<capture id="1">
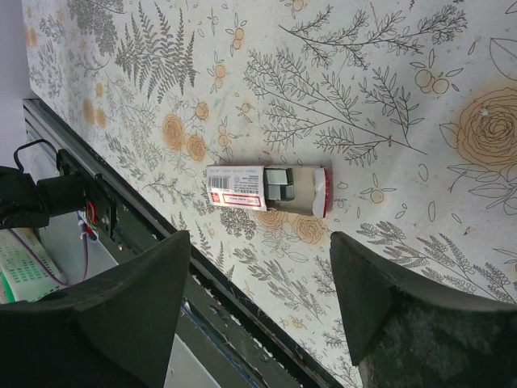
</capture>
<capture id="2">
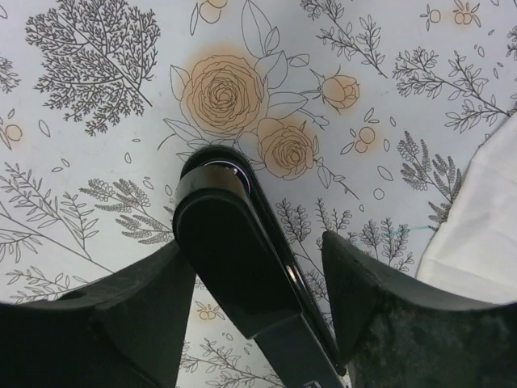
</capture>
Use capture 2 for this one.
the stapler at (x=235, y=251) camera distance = 10.8 centimetres
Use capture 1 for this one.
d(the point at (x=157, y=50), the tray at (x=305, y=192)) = 22.5 centimetres
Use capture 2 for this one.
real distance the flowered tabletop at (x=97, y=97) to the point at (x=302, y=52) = 9.8 centimetres
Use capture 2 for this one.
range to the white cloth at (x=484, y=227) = 17.3 centimetres
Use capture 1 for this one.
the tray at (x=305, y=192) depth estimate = 25.1 centimetres
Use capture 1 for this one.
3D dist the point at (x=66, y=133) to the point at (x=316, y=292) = 53.2 centimetres
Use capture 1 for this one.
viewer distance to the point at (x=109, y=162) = 46.6 centimetres
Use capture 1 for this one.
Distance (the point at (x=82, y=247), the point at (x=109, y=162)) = 26.3 centimetres
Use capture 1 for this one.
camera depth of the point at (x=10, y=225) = 44.8 centimetres
